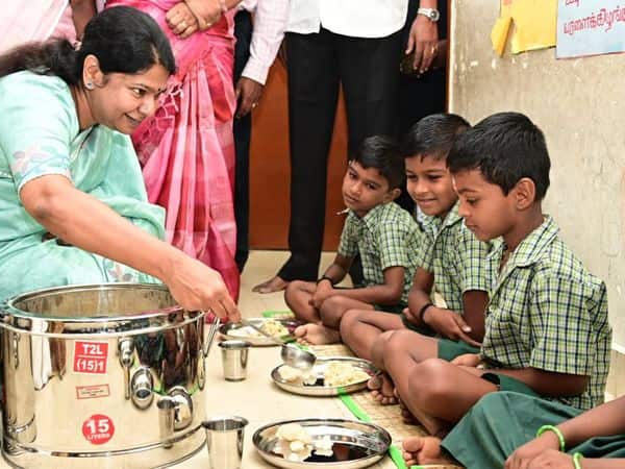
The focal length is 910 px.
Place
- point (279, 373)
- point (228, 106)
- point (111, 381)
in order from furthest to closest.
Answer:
point (228, 106) → point (279, 373) → point (111, 381)

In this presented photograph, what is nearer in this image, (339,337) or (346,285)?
(339,337)

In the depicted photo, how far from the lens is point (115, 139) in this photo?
2224 mm

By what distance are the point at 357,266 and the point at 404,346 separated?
1.29 meters

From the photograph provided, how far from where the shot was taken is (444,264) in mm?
2285

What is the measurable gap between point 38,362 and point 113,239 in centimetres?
26

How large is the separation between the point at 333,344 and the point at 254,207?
178 centimetres

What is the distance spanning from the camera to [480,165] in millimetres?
1790

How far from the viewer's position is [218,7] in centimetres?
284

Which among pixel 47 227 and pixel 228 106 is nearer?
pixel 47 227

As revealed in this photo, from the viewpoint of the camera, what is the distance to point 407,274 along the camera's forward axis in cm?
259

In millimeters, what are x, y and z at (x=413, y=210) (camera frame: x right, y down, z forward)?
(387, -94, 3488)

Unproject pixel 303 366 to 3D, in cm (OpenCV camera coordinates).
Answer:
(-2, 32, 222)

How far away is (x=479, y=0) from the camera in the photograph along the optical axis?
2.96m

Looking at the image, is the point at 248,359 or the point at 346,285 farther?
the point at 346,285

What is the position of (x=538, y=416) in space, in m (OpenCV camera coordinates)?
(0.39, 0.31, 1.55)

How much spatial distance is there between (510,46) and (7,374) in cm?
174

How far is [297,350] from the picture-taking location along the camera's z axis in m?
2.26

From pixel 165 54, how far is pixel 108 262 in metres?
0.49

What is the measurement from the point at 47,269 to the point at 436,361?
0.86 meters

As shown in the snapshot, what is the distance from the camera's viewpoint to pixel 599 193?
222cm

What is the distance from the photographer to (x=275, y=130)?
4.18m

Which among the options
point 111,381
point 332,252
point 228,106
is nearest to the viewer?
point 111,381
